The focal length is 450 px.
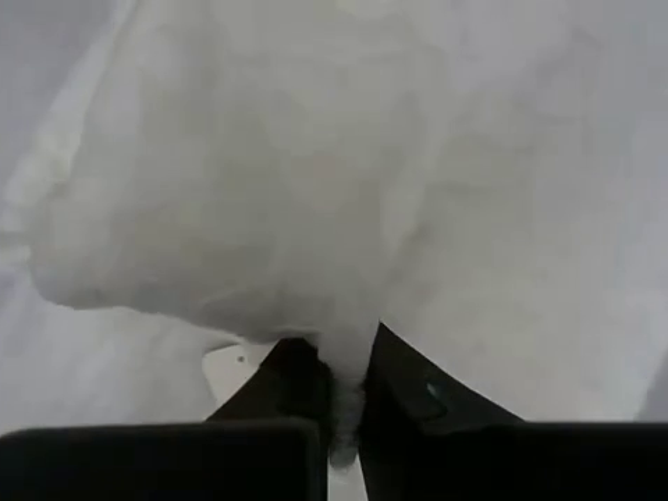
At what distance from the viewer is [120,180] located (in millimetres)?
182

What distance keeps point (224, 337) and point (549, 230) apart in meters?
0.169

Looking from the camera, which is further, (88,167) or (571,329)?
(571,329)

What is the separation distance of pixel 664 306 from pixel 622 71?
131 mm

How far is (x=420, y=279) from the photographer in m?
0.223

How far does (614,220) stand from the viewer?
245mm

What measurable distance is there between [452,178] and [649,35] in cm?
11.8

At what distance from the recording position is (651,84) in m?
0.234

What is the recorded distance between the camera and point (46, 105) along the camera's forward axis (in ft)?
0.576

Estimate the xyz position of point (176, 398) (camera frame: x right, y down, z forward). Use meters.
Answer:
(-0.073, 0.069, 0.202)

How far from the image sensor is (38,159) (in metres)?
0.178

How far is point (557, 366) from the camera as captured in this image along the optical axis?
251mm

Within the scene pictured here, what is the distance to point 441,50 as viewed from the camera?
20.5 centimetres

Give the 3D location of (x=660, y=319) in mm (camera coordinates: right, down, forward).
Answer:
(182, 39, 267)

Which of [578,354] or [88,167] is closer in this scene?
[88,167]

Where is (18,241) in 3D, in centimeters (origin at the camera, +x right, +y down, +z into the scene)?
(-13.7, -0.4, 18.3)

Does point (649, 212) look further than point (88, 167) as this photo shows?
Yes

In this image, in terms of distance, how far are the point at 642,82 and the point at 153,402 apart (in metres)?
0.280

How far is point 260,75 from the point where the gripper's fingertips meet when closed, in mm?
126

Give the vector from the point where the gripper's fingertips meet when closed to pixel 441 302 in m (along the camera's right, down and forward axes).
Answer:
(0.052, 0.006, 0.118)

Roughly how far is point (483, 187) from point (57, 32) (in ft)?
0.646

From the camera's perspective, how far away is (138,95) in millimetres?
177

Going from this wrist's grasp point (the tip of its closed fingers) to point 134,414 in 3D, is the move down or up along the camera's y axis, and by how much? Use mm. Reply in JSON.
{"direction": "down", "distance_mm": 56}

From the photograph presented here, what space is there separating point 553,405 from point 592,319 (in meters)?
0.051

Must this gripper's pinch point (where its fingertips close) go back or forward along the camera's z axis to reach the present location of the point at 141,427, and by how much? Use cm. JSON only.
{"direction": "back", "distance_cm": 7.5}
